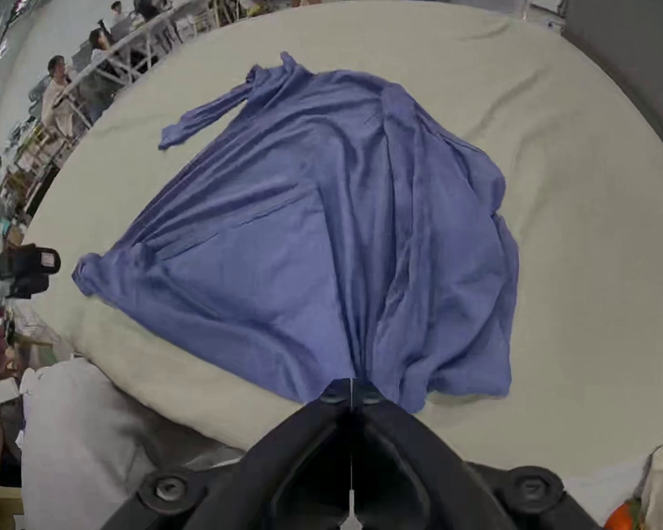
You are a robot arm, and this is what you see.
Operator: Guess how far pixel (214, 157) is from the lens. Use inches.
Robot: 12.9 in
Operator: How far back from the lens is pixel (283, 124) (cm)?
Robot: 33.2 cm
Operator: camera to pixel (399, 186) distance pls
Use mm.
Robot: 252 mm
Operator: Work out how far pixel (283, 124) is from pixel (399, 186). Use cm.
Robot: 19.8 cm
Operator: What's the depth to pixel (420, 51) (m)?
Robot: 0.392 m
